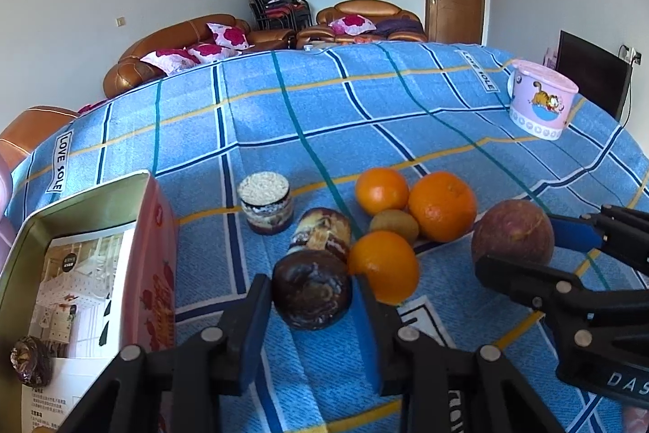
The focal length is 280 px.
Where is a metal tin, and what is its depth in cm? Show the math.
Pixel: (322, 227)
Endpoints: (296, 228), (350, 238)
Span in the image = sqrt((350 - 296)**2 + (238 - 228)**2) = 55 px
True span ~ 2.9 cm
Distance = focal length * true span / span in the image = 280 * 2.9 / 55 = 14.8 cm
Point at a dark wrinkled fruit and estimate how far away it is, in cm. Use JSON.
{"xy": [312, 283], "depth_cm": 11.6}
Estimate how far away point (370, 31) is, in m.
2.683
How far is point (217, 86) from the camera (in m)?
0.299
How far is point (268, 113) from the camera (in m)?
0.282
